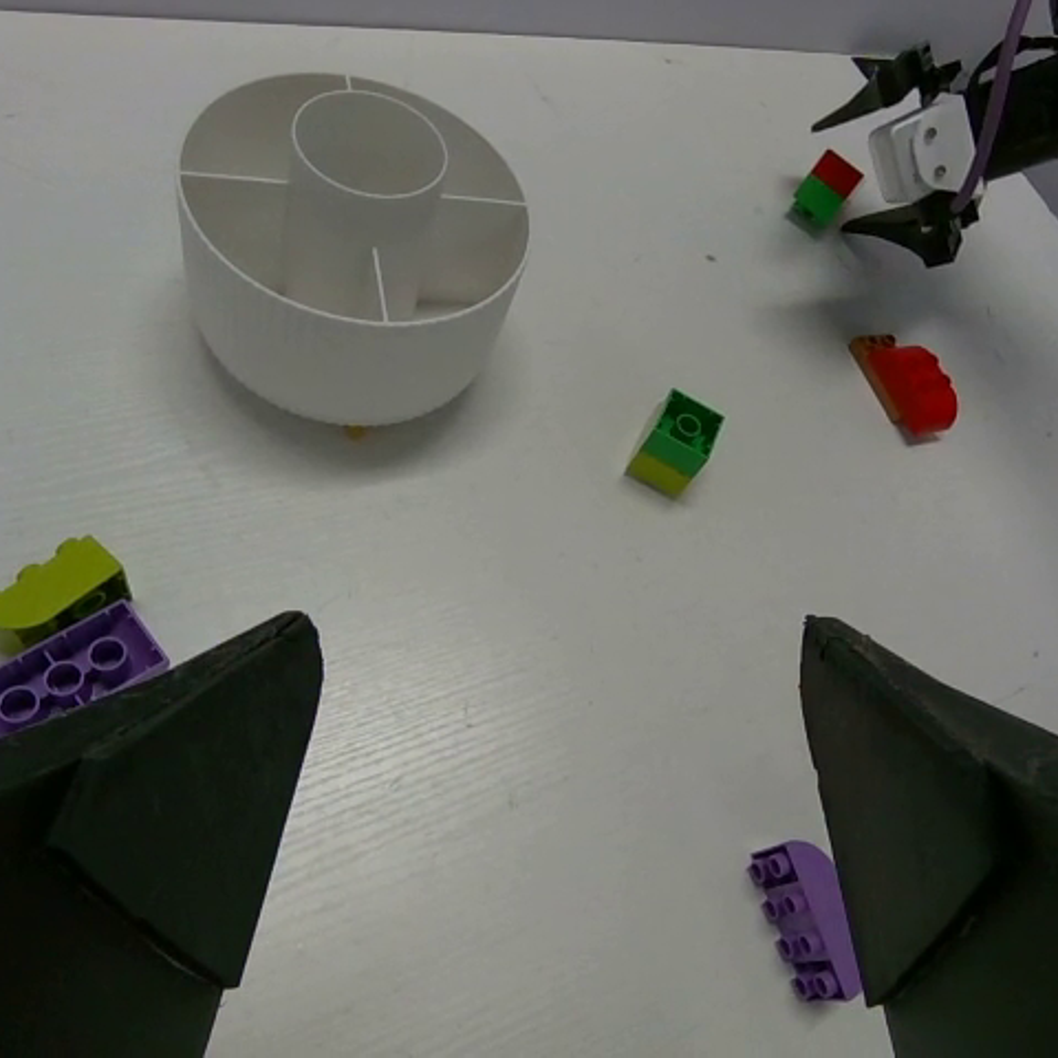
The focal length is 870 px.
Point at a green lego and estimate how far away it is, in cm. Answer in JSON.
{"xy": [58, 594], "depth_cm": 31.5}
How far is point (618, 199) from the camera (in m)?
0.57
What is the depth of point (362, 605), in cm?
38.3
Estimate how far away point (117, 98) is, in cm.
46.9
